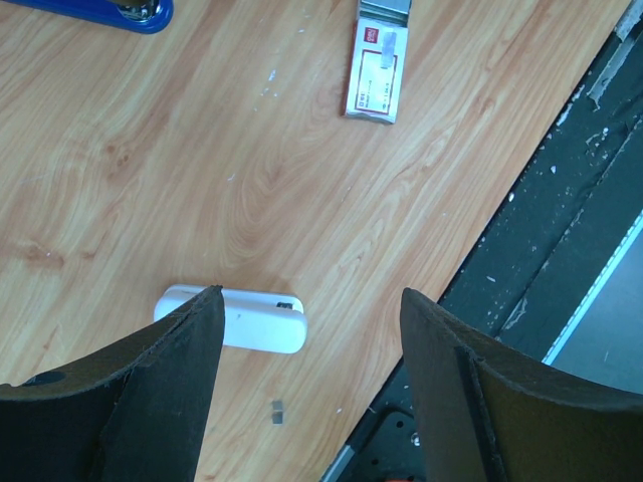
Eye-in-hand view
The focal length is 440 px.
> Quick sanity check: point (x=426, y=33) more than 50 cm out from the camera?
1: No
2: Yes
1
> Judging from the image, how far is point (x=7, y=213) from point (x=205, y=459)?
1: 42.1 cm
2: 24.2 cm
2
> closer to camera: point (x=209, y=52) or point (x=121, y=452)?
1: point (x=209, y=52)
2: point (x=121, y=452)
2
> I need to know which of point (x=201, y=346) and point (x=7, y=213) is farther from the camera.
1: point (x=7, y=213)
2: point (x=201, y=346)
1
